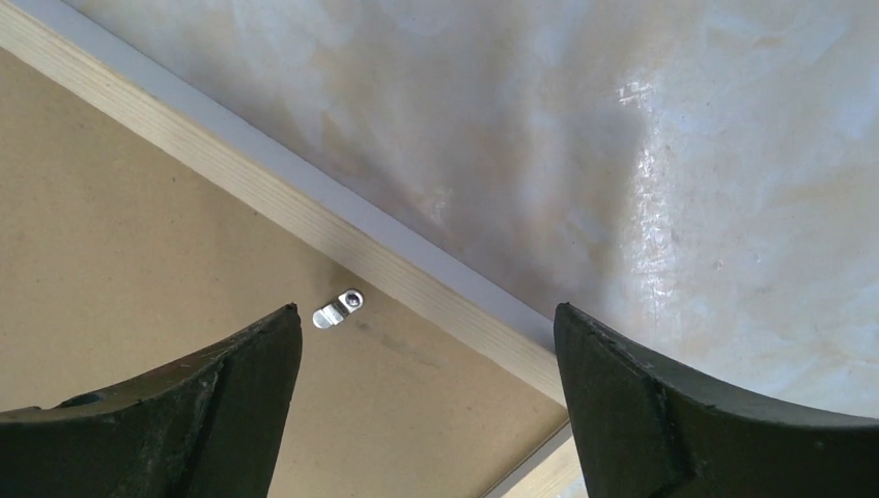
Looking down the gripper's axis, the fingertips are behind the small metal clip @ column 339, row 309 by 1.4 cm.
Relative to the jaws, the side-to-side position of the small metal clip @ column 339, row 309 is 3.5 cm to the left.
